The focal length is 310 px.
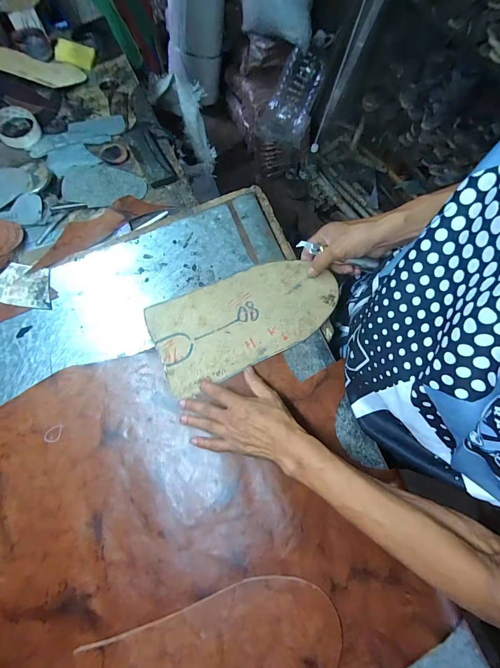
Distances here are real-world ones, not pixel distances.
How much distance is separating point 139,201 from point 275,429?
497mm

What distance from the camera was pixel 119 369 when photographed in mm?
486

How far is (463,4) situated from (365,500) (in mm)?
1602

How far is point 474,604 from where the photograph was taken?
0.869 ft

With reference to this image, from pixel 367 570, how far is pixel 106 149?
2.786 feet

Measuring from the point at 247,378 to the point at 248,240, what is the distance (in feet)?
0.79

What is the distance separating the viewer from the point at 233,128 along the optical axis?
176.3 centimetres

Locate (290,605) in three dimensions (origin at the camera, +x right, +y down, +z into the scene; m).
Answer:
(0.049, 0.329, 0.382)

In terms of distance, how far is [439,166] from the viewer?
4.645 ft

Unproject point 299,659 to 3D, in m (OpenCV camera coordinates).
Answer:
(0.058, 0.376, 0.364)

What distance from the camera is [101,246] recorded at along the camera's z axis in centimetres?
56.2

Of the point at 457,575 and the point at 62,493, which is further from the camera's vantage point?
the point at 62,493

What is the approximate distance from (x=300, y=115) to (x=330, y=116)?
171mm

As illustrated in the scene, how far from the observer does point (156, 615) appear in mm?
384

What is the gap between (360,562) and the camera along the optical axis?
392 millimetres

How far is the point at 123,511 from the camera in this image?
42.1 cm

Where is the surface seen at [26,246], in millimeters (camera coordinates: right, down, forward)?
(-418, -163, 589)

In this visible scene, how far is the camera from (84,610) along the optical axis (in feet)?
1.27

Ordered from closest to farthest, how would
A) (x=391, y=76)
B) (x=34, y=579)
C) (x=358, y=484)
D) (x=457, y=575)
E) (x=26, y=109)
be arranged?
(x=457, y=575) < (x=358, y=484) < (x=34, y=579) < (x=26, y=109) < (x=391, y=76)

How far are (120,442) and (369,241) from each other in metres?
0.45

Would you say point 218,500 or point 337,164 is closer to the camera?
point 218,500

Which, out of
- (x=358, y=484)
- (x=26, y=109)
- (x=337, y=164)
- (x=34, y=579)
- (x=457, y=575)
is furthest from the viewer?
(x=337, y=164)

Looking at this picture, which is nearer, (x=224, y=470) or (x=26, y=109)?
(x=224, y=470)
